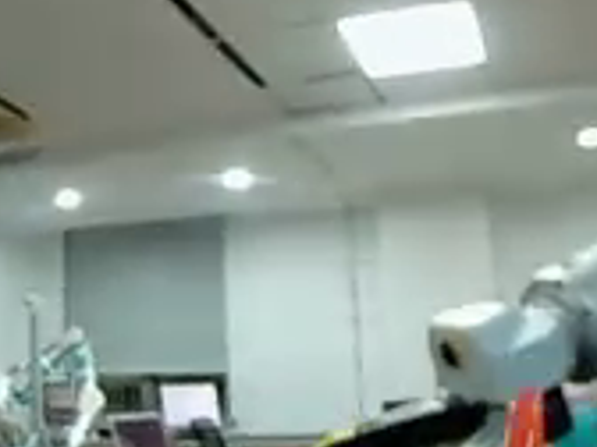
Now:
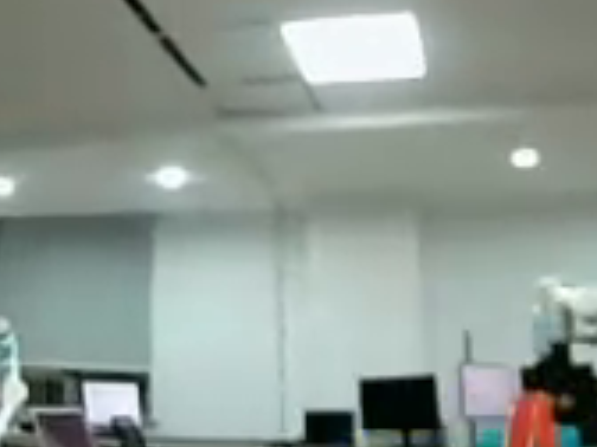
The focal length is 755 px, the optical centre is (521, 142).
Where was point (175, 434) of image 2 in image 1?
[255, 432]
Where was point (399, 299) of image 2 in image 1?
[473, 284]
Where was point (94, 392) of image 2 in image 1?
[172, 395]
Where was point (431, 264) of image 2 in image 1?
[503, 248]
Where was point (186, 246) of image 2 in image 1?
[257, 245]
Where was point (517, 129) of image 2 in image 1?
[581, 110]
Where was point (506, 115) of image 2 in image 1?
[569, 97]
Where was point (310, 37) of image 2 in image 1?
[368, 31]
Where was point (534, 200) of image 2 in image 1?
out of view
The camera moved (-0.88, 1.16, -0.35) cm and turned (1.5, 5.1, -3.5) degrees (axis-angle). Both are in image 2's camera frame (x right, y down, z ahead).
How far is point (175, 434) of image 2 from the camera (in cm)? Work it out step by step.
Same point in image 1: (255, 432)
Lens distortion: too large to triangulate
Estimated depth ≈ 466.0 cm
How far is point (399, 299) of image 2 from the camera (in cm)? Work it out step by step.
Same point in image 1: (473, 284)
Lens distortion: small
Without the rotation = (473, 284) rotated by (-1.5, -5.1, 3.5) degrees = (395, 301)
Shift in x = 395 - 399 = -4 px, too small to triangulate
Estimated depth ≈ 485.7 cm
